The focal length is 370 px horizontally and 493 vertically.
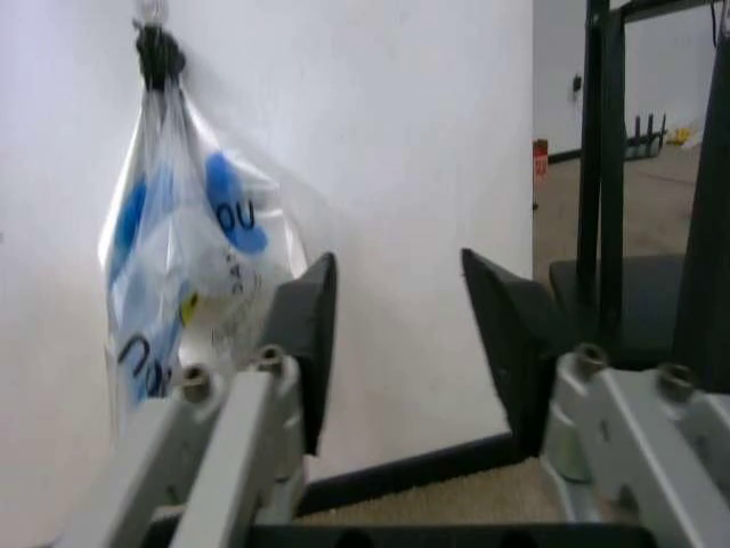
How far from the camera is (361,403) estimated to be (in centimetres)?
62.9

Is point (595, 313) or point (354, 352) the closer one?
point (354, 352)

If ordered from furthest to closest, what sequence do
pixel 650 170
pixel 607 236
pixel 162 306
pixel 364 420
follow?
pixel 650 170, pixel 607 236, pixel 364 420, pixel 162 306

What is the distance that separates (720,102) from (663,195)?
5.569 feet

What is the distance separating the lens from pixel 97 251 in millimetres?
533

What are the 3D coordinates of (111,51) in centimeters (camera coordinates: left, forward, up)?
(32.3, 47.6, 21.9)

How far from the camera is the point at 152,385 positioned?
1.244ft

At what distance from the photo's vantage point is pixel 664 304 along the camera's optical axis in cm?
86.7

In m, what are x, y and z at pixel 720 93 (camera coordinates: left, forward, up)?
(-0.416, 0.422, 0.160)

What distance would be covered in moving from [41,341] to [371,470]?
545 millimetres

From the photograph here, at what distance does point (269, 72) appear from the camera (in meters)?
0.50

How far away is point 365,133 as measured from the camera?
0.53 meters

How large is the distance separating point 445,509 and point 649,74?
2795 mm

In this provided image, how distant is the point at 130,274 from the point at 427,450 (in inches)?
20.24

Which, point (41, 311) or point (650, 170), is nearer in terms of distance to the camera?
point (41, 311)

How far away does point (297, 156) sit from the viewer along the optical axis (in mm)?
526

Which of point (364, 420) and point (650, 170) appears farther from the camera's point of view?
point (650, 170)

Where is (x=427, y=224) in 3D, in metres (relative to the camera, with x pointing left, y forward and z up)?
(-0.102, 0.565, 0.061)

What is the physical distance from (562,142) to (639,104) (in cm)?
47.0

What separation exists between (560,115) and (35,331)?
3.02 meters

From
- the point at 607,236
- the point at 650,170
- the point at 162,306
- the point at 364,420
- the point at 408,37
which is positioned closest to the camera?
the point at 162,306

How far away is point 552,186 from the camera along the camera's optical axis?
7.375 ft

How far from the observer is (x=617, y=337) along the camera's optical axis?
80.6 centimetres
